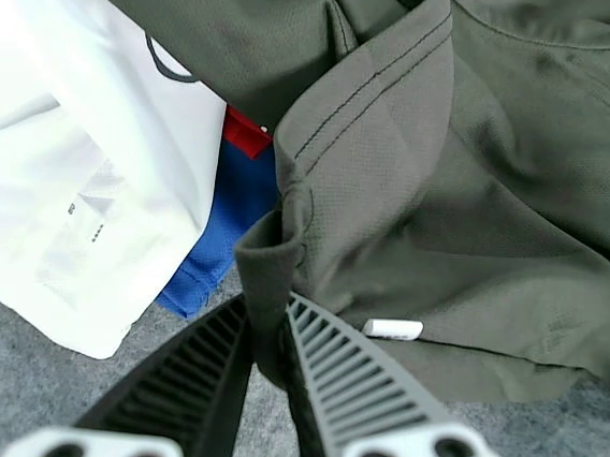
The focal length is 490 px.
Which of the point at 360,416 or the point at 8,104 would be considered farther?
the point at 8,104

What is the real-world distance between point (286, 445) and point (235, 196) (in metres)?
0.105

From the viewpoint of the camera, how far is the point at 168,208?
0.590 feet

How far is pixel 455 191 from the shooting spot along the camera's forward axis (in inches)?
7.90

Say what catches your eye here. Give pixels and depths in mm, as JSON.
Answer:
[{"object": "white shirt", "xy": [68, 161], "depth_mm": 183}]

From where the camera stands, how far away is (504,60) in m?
0.212

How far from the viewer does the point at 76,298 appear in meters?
0.190

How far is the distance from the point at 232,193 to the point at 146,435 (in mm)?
133

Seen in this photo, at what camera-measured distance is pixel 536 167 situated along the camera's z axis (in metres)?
0.208

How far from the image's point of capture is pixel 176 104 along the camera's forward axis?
0.169 m

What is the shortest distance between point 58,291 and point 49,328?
16 millimetres

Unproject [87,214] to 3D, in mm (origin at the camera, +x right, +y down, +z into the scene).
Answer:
(-83, -6, 185)

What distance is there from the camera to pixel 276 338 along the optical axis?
121 millimetres

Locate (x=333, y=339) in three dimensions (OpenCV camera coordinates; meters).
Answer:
(0.006, 0.024, 0.105)

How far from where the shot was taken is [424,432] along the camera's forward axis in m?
0.078

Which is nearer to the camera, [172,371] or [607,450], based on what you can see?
[172,371]

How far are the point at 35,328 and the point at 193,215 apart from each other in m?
0.087
